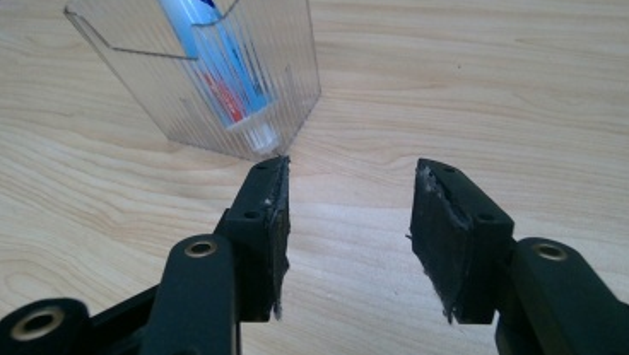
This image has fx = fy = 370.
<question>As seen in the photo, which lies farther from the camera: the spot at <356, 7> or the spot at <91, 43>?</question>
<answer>the spot at <356, 7></answer>
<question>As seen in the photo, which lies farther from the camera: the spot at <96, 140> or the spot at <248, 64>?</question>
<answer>the spot at <96, 140></answer>
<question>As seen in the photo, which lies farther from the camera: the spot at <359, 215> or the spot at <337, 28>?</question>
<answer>the spot at <337, 28></answer>
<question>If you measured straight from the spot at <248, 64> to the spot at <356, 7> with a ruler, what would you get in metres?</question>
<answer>~0.204 meters</answer>
